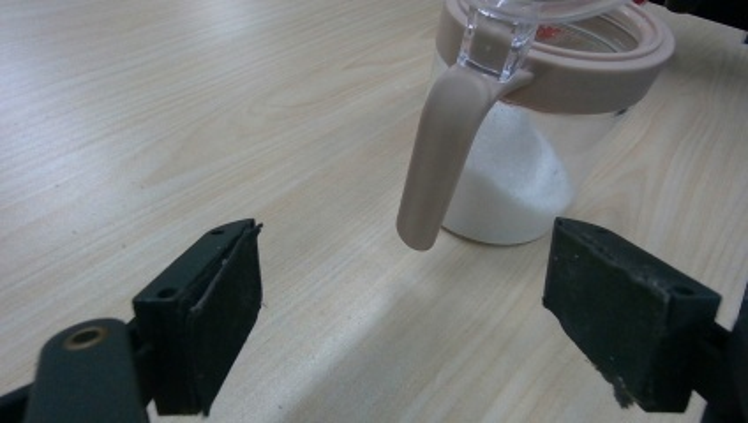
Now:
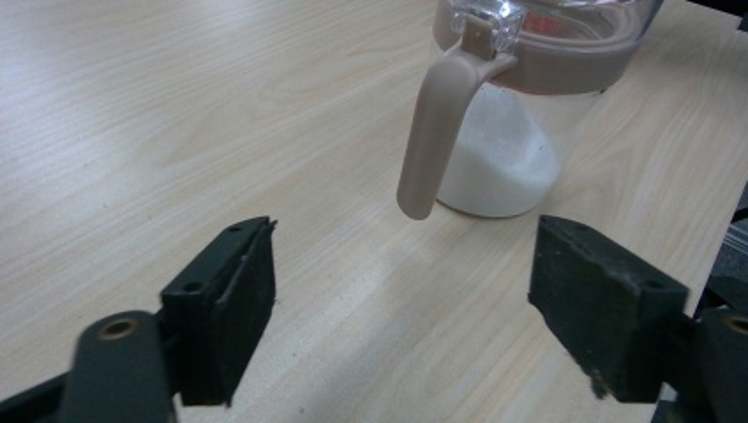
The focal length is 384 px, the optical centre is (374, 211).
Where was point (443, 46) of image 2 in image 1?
[448, 60]
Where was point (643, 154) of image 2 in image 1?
[657, 173]
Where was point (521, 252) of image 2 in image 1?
[532, 284]
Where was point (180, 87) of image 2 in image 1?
[166, 101]
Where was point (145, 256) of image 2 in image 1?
[116, 290]
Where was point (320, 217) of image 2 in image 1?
[312, 245]
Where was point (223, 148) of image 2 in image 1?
[208, 168]
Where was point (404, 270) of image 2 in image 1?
[405, 305]
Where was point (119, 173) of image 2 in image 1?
[93, 196]
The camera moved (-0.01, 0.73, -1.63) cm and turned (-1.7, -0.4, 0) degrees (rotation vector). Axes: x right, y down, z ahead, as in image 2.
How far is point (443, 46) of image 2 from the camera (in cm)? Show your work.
Match in image 1: (448, 60)
Lens distortion: small
Without the rotation = (448, 60) rotated by (1.7, 0.4, 0) degrees = (452, 46)
Disparity in x = 452 − 443 = 9 px, too small to triangulate
Depth by eye ≈ 15.2 cm
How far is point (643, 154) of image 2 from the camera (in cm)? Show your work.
Match in image 1: (657, 173)
Lens distortion: small
Without the rotation = (657, 173) rotated by (1.7, 0.4, 0) degrees = (662, 161)
Disparity in x = 662 − 643 = 19 px
Pixels from centre = 662 − 374 = 288 px
Depth = (focal length × move right − pixels from centre × move ahead) / disparity = (384 × (-0.01) − 288 × (-1.63)) / 19 = (-3.84 − (-469.44)) / 19 = 465.6 / 19 = 24.5 cm
